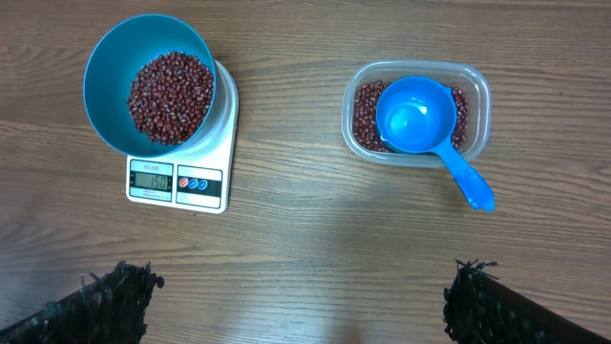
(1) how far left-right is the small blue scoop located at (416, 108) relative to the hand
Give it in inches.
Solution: My estimate is 6in to the right.
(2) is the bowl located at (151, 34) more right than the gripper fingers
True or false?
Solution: False.
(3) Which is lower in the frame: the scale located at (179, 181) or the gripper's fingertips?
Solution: In the frame, the gripper's fingertips appear lower than the scale located at (179, 181).
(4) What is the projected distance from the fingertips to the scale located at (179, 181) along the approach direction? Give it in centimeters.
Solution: 32cm.
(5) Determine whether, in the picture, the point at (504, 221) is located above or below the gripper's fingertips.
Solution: In the picture, the point at (504, 221) is above the gripper's fingertips.
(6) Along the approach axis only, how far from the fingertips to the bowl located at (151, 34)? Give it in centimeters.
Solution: The bowl located at (151, 34): 35cm.
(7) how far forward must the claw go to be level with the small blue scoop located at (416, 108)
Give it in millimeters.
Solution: Something like 316mm.
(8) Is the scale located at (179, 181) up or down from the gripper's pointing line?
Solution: Move down.
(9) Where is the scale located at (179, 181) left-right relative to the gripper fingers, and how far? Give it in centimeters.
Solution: Should be 18cm to the left.
